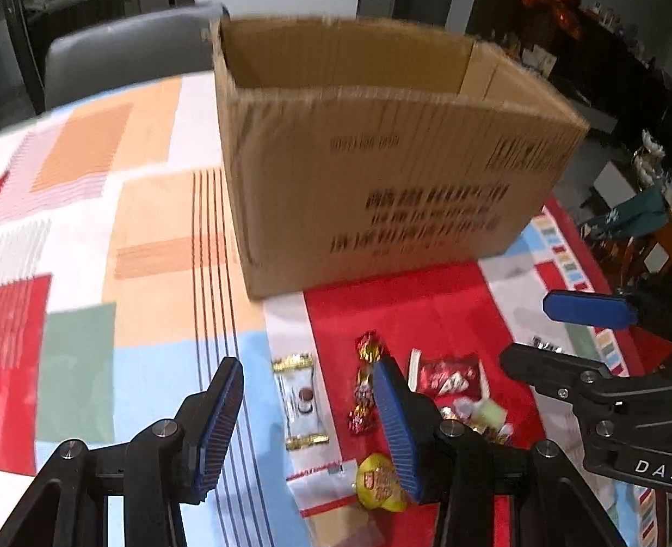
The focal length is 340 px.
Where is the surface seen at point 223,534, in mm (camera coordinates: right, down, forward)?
(-62, 153, 144)

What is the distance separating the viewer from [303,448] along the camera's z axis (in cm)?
18.3

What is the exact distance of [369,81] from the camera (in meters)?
0.258

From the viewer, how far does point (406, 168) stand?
15.9 cm

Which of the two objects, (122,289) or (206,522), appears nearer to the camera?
(206,522)

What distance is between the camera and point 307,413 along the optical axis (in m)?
0.188

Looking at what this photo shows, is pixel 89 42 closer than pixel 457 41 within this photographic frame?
No

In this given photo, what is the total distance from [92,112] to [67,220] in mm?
242

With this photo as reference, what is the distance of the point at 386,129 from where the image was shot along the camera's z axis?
0.444ft

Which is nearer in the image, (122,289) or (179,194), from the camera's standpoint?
(122,289)

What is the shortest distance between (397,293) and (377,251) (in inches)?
1.99

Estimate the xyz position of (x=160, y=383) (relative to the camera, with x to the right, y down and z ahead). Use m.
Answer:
(-0.114, 0.073, 0.190)

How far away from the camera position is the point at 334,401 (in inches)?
7.99

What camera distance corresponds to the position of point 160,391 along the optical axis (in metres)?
0.187

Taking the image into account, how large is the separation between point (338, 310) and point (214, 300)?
0.296ft

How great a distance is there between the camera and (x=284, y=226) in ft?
0.563

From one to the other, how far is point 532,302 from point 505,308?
0.037 meters

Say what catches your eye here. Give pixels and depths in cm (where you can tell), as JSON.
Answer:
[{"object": "yellow candy", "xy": [377, 487], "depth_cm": 15.8}, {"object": "open cardboard box", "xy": [382, 153], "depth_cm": 14.7}, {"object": "red packet", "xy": [448, 372], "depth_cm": 20.5}, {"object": "red-gold twisted candy", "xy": [367, 382]}, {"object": "patterned tablecloth", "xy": [41, 264], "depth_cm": 21.8}]
